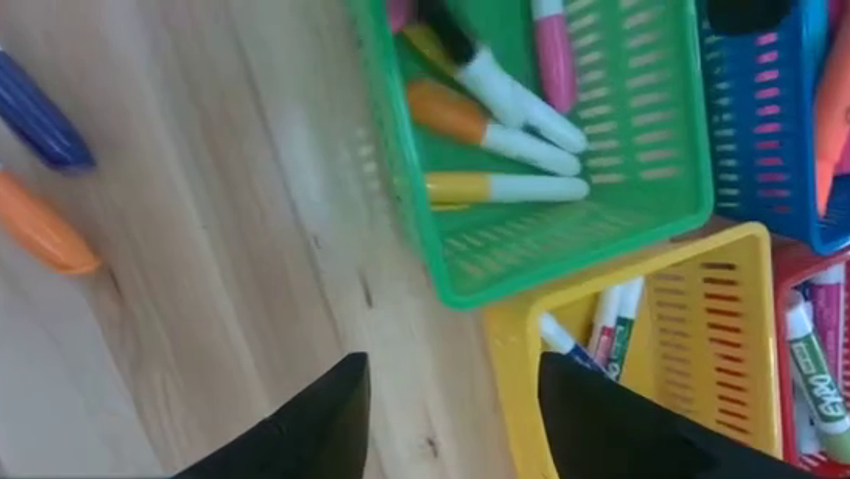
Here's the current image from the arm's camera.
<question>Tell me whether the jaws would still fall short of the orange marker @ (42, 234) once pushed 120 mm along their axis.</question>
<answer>No.</answer>
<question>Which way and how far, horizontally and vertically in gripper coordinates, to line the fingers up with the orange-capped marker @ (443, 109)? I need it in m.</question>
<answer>In the gripper frame, pointing the fingers straight at the orange-capped marker @ (443, 109) calls for a shift of 0.004 m to the right and 0.050 m up.</answer>
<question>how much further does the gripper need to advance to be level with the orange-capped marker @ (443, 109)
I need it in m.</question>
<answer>0.107 m in the pointing direction.</answer>
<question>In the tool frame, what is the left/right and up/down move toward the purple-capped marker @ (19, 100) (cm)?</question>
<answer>Go 12.5 cm to the left and 5.4 cm up.</answer>
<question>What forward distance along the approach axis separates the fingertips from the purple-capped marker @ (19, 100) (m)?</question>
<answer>0.061 m from the fingertips.</answer>
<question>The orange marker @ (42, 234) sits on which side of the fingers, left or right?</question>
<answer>Looks like left.</answer>
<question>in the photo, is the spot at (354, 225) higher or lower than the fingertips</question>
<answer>In the photo, the spot at (354, 225) appears higher than the fingertips.</answer>
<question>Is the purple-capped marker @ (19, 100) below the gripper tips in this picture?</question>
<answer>No.</answer>
